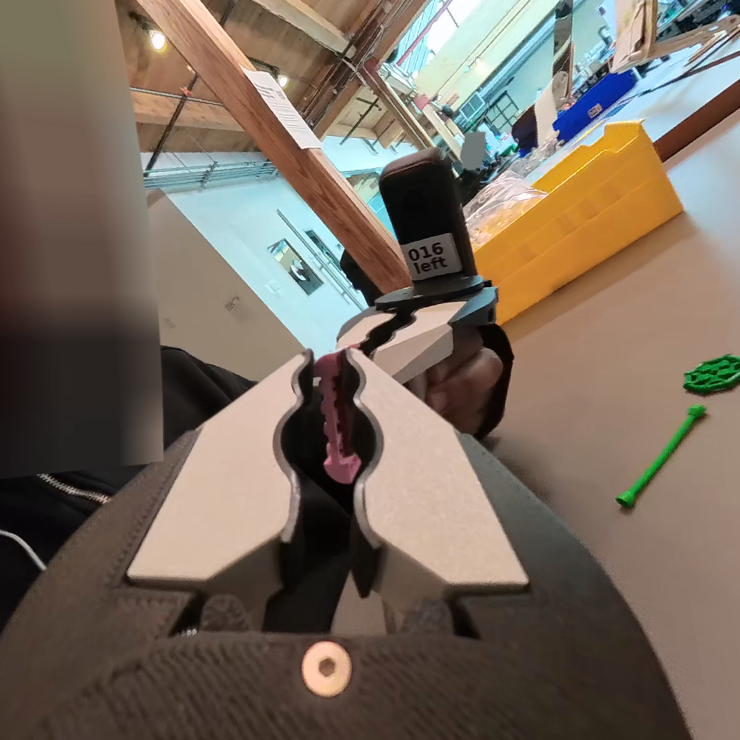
Measure the straight-line distance from the green round lattice at x=716, y=374 to the green rod at x=661, y=455. In cm, please. Leave out the unit.

6.3

How distant is the yellow bin at x=577, y=215 from the spot at pixel x=619, y=258 in cm? Leave out the unit.

6.5

How much more distant from the viewpoint is the yellow bin at x=577, y=215 than the green rod at x=661, y=455 in cm? Leave out the unit.

25.6

Report the depth value at the spot at pixel x=333, y=387. In cm, please. Leave out the unit.

15.2

Is the spot at pixel x=399, y=363 or is the green round lattice at x=716, y=374 the farther one from the camera?

green round lattice at x=716, y=374

Need the farther of the spot at pixel x=357, y=605 and the spot at pixel x=619, y=258 from the camera.

spot at pixel x=619, y=258

Do you think the spot at pixel x=259, y=514 or the spot at pixel x=546, y=469 is closer to the camera?

spot at pixel x=259, y=514

I'd like to know the distance between the spot at pixel x=105, y=494 and the spot at pixel x=399, y=363. In cm, please. Leave out the unit.

23.9

